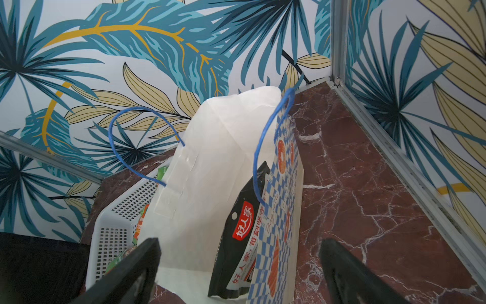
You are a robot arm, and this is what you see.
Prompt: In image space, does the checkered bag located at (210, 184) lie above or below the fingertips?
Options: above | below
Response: above

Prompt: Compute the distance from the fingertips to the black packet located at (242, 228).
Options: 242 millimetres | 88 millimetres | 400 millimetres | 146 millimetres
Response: 146 millimetres

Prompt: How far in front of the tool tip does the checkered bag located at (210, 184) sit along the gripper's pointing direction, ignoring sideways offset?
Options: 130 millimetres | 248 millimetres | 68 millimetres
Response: 248 millimetres

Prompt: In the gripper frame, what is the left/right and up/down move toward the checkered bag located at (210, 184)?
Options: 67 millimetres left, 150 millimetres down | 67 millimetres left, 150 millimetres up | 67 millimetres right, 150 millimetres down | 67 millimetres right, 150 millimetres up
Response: 67 millimetres left, 150 millimetres down

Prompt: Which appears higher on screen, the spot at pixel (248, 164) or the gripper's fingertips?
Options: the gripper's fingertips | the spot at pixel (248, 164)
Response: the spot at pixel (248, 164)

